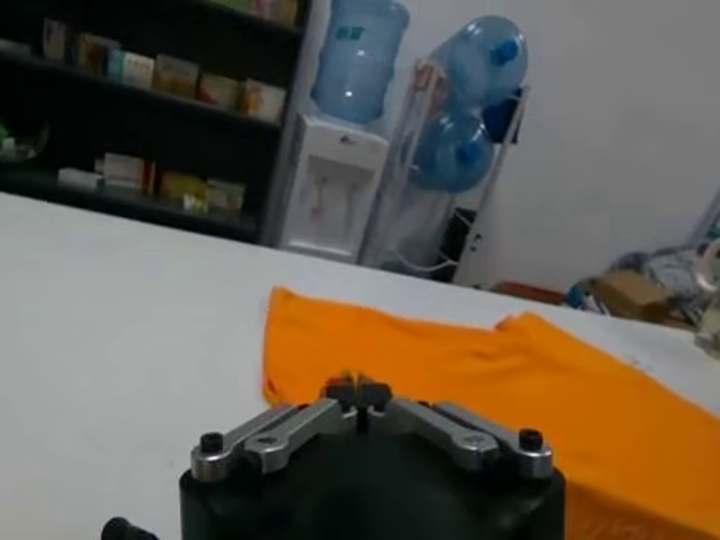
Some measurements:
What is the depth value of the T-shirt near column 563, row 404 in m? Digits only.
Answer:
0.523
What is the depth value of the point at column 368, row 162 in m? Digits only.
Answer:
1.662
What is the depth value of the point at column 248, row 360 in m? Digits only.
Answer:
0.432
What is the depth value of the point at column 123, row 99 in m? Digits only.
Answer:
1.754
What is the depth value of the point at column 97, row 442 in m? Digits only.
Answer:
0.303
What is the depth value of the point at column 173, row 159 in m? Digits only.
Answer:
1.872
What is the Euclidean distance between the T-shirt near column 563, row 404 and the point at column 123, row 99 in m? Digits only.
Answer:
1.829
